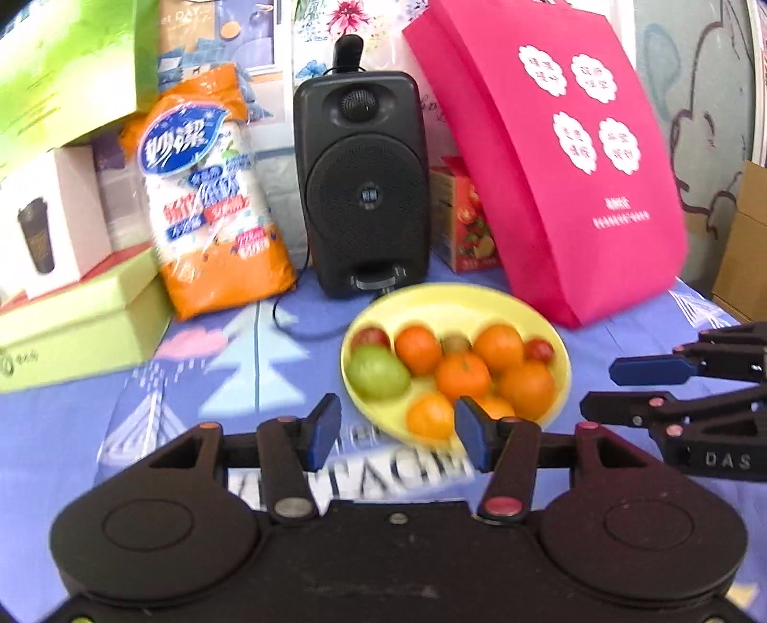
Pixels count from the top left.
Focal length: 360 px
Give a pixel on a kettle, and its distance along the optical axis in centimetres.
not in the image
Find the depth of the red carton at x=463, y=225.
38.1 centimeters
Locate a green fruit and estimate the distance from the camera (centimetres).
x=377, y=372, 24.7 centimeters
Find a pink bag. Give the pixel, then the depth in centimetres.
x=566, y=158, 30.4 centimeters
